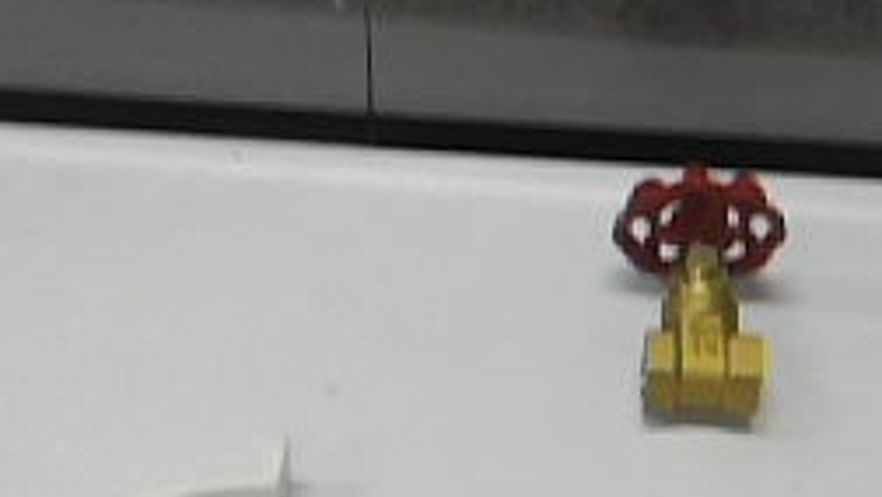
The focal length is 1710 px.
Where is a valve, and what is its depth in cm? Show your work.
Position in the image: (694, 229)
Opposite edges: (673, 419), (708, 169)
Span in pixels = √((708 - 673)² + (419 - 169)²) = 252 px
True span ≈ 7.4 cm
Distance = focal length · true span / span in pixels = 1710 · 7.4 / 252 = 50.2 cm
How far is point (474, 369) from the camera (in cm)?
50.6
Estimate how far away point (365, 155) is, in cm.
57.1
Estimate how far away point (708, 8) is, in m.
0.526
